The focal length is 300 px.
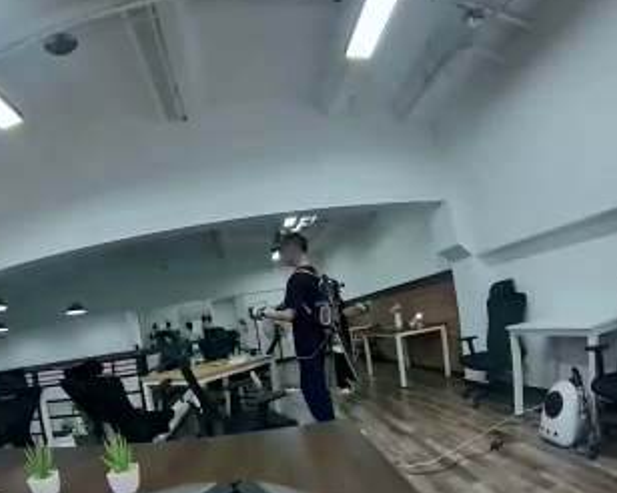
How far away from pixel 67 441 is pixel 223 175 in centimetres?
293.7

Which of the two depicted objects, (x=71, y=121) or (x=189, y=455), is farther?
(x=71, y=121)

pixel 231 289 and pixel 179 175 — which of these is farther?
pixel 231 289

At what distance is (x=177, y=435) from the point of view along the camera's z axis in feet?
7.560

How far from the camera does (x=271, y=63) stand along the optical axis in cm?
275.2

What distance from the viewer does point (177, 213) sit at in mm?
2739

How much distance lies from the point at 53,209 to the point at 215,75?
6.804 feet

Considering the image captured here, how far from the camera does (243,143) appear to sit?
3058mm

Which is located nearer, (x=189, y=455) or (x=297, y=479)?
(x=297, y=479)

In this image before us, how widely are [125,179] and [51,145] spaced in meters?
1.040

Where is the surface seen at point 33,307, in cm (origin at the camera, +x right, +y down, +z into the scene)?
(-430.8, 71.3, 350.2)

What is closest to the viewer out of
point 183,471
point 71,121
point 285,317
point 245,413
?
point 183,471

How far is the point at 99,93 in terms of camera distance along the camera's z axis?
2433mm

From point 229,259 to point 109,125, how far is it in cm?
261.0

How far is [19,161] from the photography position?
2483mm

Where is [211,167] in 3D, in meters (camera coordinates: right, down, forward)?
(-0.915, -0.803, 2.925)

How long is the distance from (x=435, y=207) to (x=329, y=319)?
6.964 ft

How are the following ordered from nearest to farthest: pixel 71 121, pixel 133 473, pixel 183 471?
pixel 133 473, pixel 183 471, pixel 71 121

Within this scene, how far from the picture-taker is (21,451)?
20.21 inches

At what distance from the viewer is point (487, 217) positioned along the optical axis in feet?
9.669

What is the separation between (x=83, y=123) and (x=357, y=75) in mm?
2765

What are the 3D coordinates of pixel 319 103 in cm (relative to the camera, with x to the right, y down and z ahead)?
(15.2, -154.6, 334.1)

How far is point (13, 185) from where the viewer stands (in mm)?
2420
